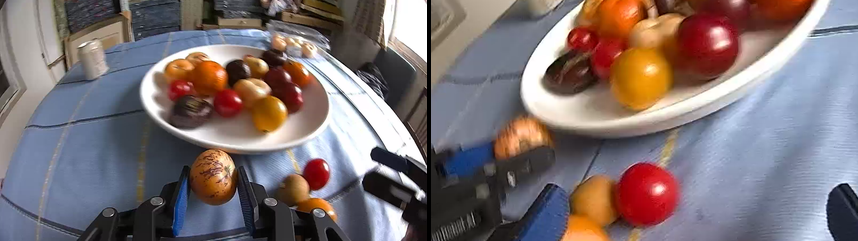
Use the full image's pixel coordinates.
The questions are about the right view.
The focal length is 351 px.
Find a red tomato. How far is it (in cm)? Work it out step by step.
Pixel: (647, 194)
Edge pixels: (645, 162), (645, 227)
Apparent size = 227 - 162 = 65 px
Actual size ~ 3.2 cm
Depth = focal length * actual size / apparent size = 351 * 3.2 / 65 = 17.3 cm
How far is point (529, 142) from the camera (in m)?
0.198
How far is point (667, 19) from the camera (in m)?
0.242
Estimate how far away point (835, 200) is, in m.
0.101
